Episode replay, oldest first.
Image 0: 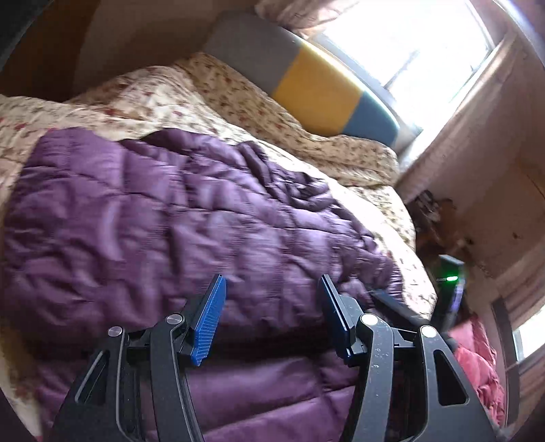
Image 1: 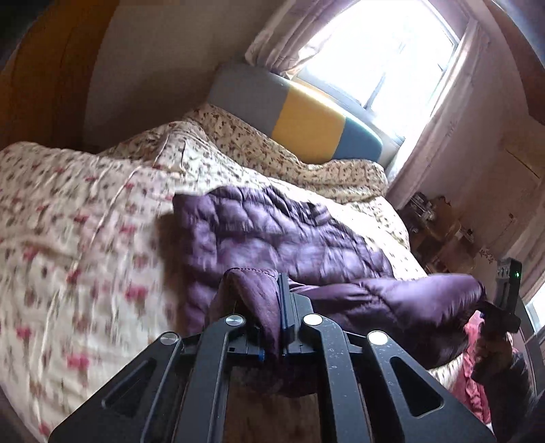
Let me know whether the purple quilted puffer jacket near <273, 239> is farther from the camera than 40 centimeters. no
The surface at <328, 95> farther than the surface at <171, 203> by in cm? 79.3 centimeters
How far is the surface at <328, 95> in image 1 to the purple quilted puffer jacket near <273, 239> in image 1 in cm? 125.6 centimeters
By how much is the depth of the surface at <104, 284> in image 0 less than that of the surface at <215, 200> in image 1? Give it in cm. 24.4 centimeters
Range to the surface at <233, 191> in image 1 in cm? 39.3 centimeters
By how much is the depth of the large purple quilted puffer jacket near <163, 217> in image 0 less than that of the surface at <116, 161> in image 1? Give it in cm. 21.1 centimeters
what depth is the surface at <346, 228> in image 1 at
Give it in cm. 52.9 centimeters
